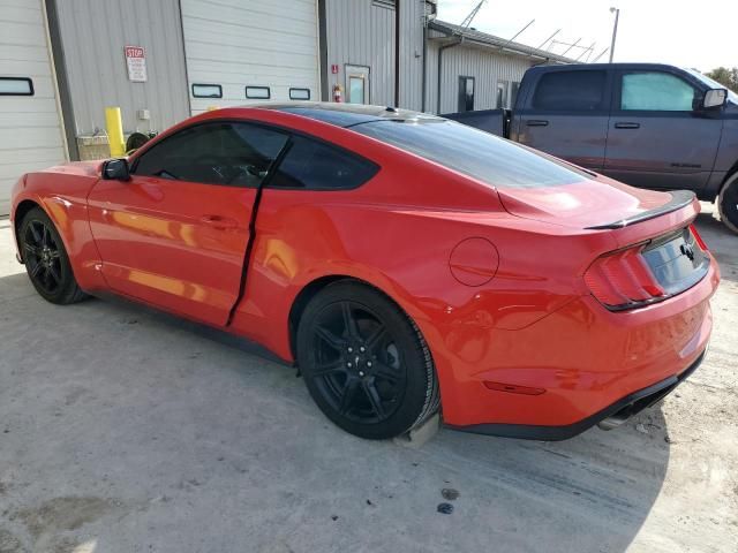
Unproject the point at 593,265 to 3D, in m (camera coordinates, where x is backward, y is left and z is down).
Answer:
(-1.89, -0.76, -0.04)

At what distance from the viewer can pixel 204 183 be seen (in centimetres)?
298

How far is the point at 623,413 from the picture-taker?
6.90ft

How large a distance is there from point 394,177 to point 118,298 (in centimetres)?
226

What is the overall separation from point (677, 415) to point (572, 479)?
837 mm

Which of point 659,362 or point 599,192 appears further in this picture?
point 599,192

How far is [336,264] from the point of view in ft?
7.77

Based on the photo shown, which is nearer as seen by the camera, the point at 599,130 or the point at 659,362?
the point at 659,362

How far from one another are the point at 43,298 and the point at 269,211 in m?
2.67

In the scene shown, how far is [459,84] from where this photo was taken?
17609 millimetres

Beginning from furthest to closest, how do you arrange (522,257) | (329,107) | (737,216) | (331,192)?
(737,216) → (329,107) → (331,192) → (522,257)

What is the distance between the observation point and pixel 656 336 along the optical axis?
6.59ft

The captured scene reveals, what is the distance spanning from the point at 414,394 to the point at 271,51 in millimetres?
10321

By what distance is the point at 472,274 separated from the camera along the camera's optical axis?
2012 millimetres

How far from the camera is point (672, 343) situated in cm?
209

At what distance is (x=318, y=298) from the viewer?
8.29 feet

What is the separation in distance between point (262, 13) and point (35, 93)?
4.70 metres

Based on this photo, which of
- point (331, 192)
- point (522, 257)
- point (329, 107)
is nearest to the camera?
point (522, 257)

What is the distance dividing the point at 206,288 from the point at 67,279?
1619mm

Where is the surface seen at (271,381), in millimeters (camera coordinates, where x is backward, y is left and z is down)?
(-3102, 539, 584)

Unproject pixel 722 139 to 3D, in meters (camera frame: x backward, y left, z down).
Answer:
(-6.26, -3.95, -1.53)

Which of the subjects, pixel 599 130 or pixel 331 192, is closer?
pixel 331 192

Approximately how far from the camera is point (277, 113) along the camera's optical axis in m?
2.85
